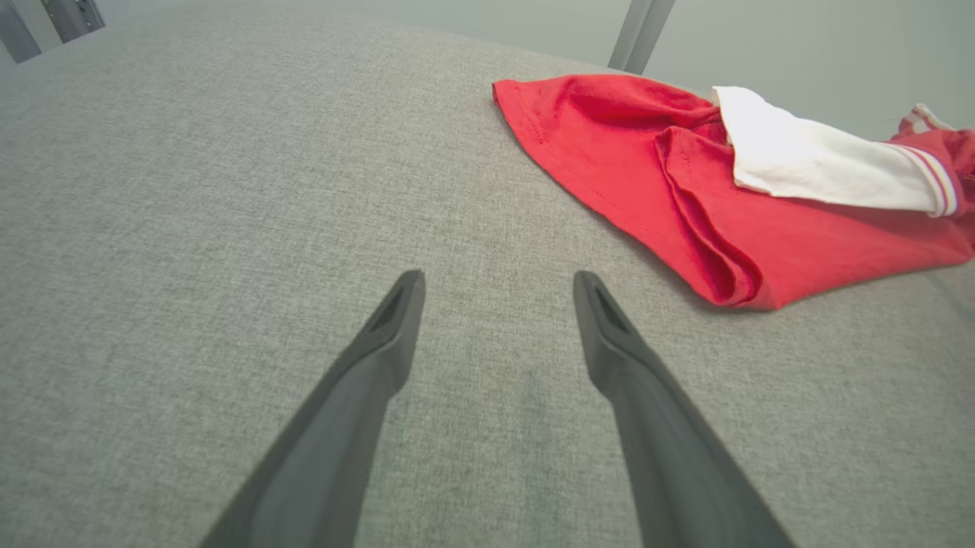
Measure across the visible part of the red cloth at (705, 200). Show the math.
Physical size ≈ 23.2 cm
Opposite edges: (503, 112), (881, 276)
Size in the image = √((881 - 503)² + (276 - 112)²) = 412 px
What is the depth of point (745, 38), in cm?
60.8
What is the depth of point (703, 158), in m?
0.230
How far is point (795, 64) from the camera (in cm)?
62.7
